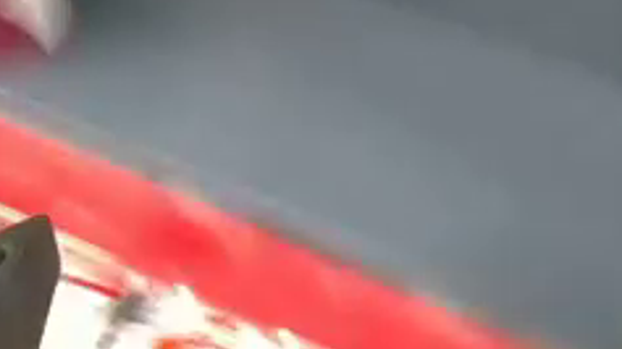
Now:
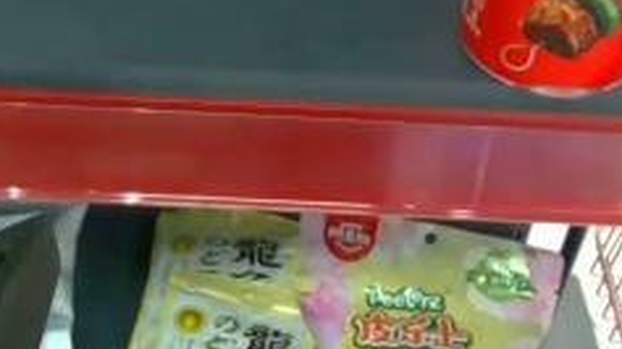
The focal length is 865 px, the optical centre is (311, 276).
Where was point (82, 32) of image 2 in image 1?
[429, 231]
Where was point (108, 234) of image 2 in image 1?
hidden
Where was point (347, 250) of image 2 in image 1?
out of view
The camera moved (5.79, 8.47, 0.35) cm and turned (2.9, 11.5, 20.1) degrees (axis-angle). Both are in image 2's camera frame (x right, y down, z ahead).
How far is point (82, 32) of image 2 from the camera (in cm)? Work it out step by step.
Same point in image 1: (429, 231)
Lens distortion: small
Without the rotation = (429, 231) rotated by (-2.9, -11.5, -20.1) degrees = (243, 267)
Parallax in y = 267 − 32 = 235 px
Pixels from centre = 267 − 276 = -9 px
Depth = (focal length × move down − pixels from centre × move ahead) / parallax = (865 × 8.47 − (-9) × 0.35) / 235 = (7326.55 − (-3.15)) / 235 = 7329.7 / 235 = 31.2 cm
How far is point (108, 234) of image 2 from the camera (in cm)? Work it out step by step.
Same point in image 1: hidden, so can't triangulate
Depth ≈ 77.0 cm
